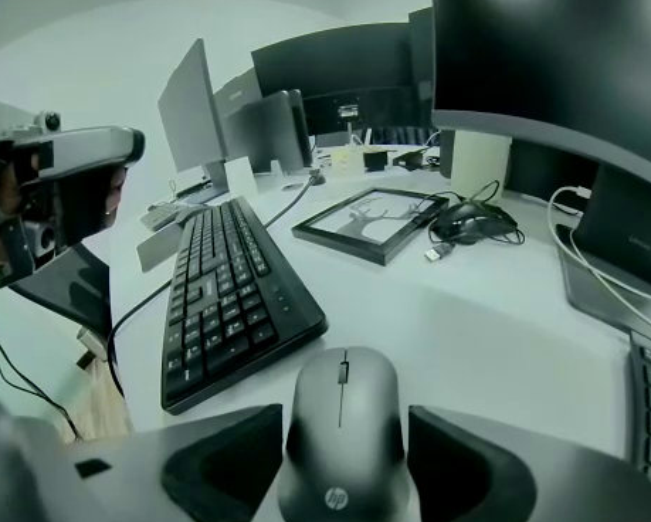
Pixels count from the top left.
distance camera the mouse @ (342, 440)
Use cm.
6.6
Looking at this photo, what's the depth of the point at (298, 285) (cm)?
18.1
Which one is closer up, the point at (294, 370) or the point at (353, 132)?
point at (294, 370)
